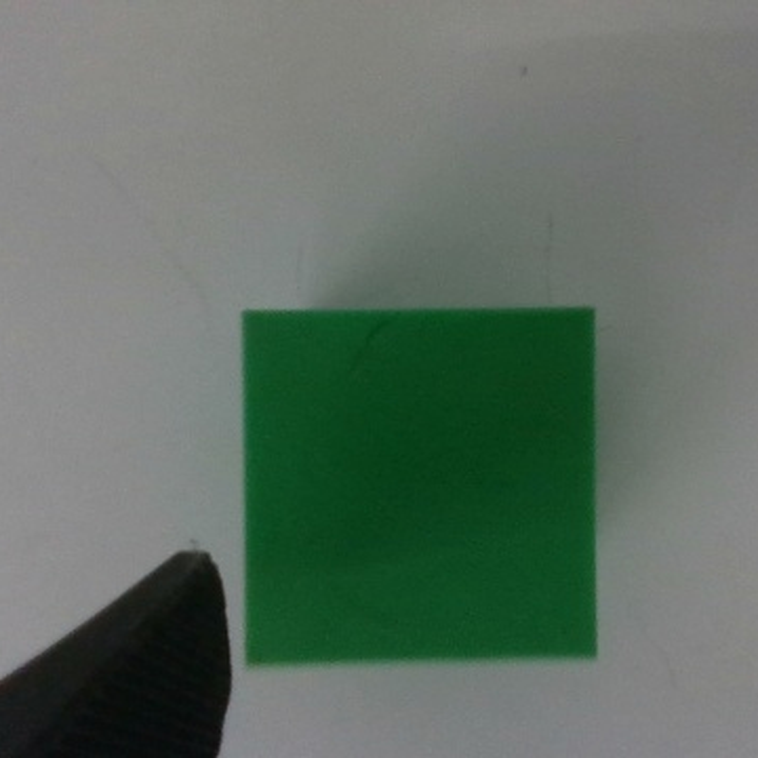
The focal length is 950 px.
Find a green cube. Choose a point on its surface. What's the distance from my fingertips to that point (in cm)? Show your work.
Where the fingertips would meet: pixel (518, 630), depth: about 11.9 cm
Green cube: pixel (420, 451), depth: about 13.7 cm
Ahead = object depth - fingertip depth = 13.7 - 11.9 = 1.8 cm
Right of the fingertips: about -1.3 cm
Down from the fingertips: about -2.1 cm
Total distance = sqrt(ahead^2 + right^2 + down^2) = sqrt(1.8^2 + (-1.3)^2 + (-2.1)^2) = 3.1 cm
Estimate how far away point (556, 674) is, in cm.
18.5
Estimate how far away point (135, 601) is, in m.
0.101
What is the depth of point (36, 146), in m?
0.180
